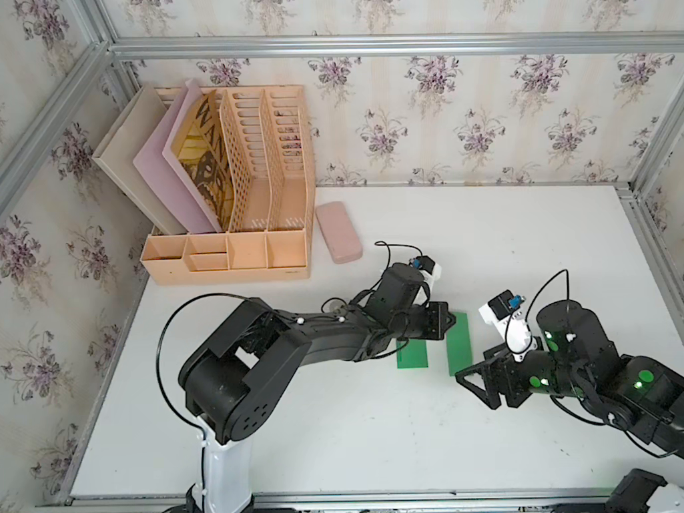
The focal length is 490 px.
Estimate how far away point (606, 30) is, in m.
0.981
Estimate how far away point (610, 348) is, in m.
0.582
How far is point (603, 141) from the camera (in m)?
1.189
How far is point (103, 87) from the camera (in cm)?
97.4
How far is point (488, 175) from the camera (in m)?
1.263
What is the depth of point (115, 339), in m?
1.006
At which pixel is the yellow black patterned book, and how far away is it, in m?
(201, 147), 1.000 m
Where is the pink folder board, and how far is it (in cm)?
(157, 154), 86.9 cm
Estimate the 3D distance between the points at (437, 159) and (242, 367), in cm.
81.2
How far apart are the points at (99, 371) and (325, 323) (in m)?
0.612
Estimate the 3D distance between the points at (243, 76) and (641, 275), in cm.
98.2
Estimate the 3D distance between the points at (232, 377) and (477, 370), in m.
0.327
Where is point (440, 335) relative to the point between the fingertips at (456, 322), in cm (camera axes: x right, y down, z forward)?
-4.2, 0.3, -10.4
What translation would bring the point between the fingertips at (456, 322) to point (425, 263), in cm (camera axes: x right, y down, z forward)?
-6.3, -11.4, -4.5
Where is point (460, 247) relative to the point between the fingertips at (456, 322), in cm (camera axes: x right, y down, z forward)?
3.3, -13.6, 17.5
